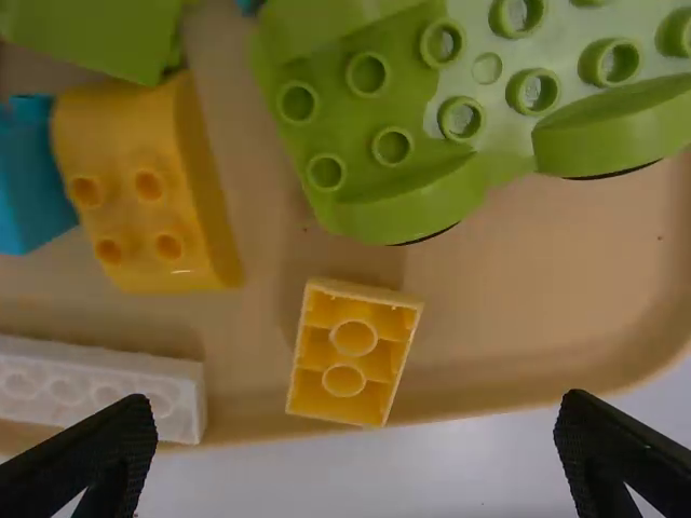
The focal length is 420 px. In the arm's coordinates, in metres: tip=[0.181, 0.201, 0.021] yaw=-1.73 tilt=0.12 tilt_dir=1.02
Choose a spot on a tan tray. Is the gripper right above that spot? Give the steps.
Tan tray: pixel (555, 291)
Where the gripper would land: (367, 346)
Error right in the image ≈ 0.058 m
Error up in the image ≈ 0.006 m
Image right, in the arm's axes = (cos(yaw), sin(yaw)) = (cos(-1.73), sin(-1.73)) = (-0.159, -0.987)
Image up, in the arm's axes = (-sin(yaw), cos(yaw)) = (0.987, -0.159)
Move = error right × image right + error up × image up = 0.058 × (-0.159, -0.987) + 0.006 × (0.987, -0.159) = (-0.003, -0.058) m
Goal = tip + move = (0.181, 0.201) + (-0.003, -0.058) = (0.178, 0.143) m
Length of the move = √((-0.003)² + (-0.058)²) = 0.058 m
Lined up (within 0.02 m)? 0.058 ≥ 0.02, so no
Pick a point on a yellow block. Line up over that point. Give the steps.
Yellow block: pixel (131, 145)
Where the gripper would land: (367, 346)
Error right in the image ≈ -0.057 m
Error up in the image ≈ 0.056 m
Image right, in the arm's axes = (cos(yaw), sin(yaw)) = (cos(-1.73), sin(-1.73)) = (-0.159, -0.987)
Image up, in the arm's axes = (-sin(yaw), cos(yaw)) = (0.987, -0.159)
Move = error right × image right + error up × image up = -0.057 × (-0.159, -0.987) + 0.056 × (0.987, -0.159) = (0.064, 0.047) m
Goal = tip + move = (0.181, 0.201) + (0.064, 0.047) = (0.245, 0.248) m
Length of the move = √(0.064² + 0.047²) = 0.079 m
Lined up before moving (within 0.02 m)? 0.079 ≥ 0.02, so no
